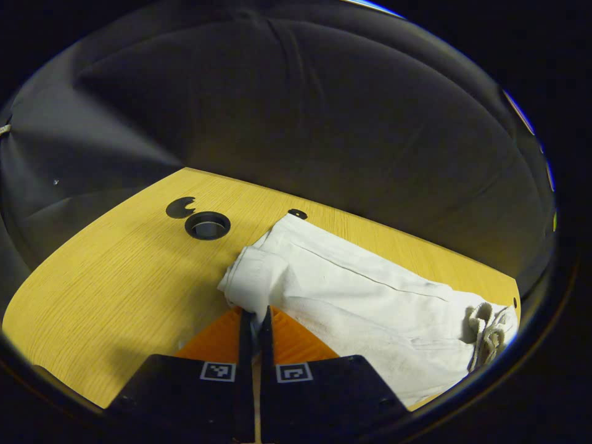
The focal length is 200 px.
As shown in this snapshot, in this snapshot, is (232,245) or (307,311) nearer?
(307,311)

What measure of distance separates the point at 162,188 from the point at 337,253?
263mm

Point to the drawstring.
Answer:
(488, 330)

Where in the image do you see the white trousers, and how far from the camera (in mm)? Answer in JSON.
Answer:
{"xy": [359, 296], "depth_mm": 179}

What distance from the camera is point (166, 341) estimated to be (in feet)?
0.296

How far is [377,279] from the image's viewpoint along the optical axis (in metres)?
0.200

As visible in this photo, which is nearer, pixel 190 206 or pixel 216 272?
pixel 216 272

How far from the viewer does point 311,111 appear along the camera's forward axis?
0.599 ft

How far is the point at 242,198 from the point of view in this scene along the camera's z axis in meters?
0.263

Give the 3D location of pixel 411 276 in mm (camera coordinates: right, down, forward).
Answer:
(152, 76, 214)

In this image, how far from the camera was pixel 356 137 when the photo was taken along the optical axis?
19.6 cm

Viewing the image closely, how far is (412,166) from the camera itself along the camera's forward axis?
202 millimetres

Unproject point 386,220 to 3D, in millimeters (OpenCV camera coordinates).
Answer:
(144, -3, 290)

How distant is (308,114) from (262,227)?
0.510 feet

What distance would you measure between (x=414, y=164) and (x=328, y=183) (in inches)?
4.80

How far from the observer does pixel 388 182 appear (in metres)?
0.234

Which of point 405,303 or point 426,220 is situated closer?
point 405,303

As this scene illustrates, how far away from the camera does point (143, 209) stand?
18.9cm

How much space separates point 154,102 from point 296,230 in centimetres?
29.0
